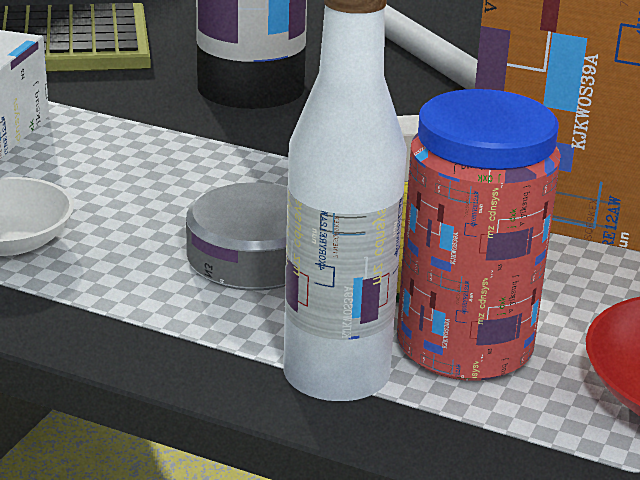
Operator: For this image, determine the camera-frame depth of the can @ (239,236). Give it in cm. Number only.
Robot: 79.2
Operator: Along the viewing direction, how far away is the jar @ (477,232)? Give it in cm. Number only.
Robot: 67.7
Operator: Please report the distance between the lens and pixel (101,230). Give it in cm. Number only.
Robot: 86.3
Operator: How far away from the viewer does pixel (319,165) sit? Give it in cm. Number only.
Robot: 64.4
